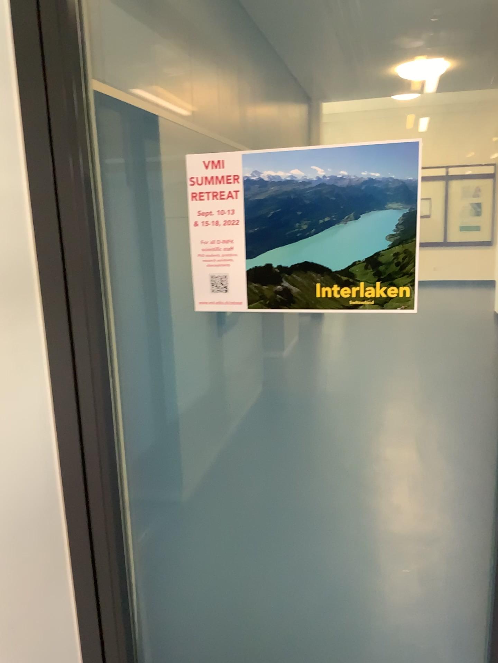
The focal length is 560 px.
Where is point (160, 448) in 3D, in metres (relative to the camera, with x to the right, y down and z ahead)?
(-0.49, 0.70, 3.13)

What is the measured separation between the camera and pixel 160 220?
2.87m

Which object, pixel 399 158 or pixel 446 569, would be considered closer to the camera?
pixel 399 158

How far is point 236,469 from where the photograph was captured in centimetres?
354

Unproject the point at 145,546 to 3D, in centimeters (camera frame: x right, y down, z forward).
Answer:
(-51, 110, 275)

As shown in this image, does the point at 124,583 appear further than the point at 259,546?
No

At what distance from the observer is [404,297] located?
3.23 feet

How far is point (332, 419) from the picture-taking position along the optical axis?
14.1ft

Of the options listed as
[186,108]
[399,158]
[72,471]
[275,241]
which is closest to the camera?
[399,158]

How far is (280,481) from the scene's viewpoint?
3.34 metres

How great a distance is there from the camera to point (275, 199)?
1.02 m

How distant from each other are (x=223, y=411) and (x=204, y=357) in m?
0.58

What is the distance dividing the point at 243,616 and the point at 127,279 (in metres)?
1.70

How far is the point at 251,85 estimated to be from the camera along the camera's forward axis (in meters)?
4.49

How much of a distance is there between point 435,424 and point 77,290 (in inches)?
141

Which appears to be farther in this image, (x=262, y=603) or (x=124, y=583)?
(x=262, y=603)

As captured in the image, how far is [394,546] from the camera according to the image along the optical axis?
2658mm

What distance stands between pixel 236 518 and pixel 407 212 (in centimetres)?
235

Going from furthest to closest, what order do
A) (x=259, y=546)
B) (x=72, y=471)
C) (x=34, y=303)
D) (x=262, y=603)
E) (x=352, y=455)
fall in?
(x=352, y=455), (x=259, y=546), (x=262, y=603), (x=72, y=471), (x=34, y=303)

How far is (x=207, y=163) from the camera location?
3.43 feet

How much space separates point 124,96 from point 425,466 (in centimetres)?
272

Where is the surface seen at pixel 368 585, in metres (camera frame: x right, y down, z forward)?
(0.52, 1.12, 2.38)

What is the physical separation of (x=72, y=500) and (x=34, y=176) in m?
0.69
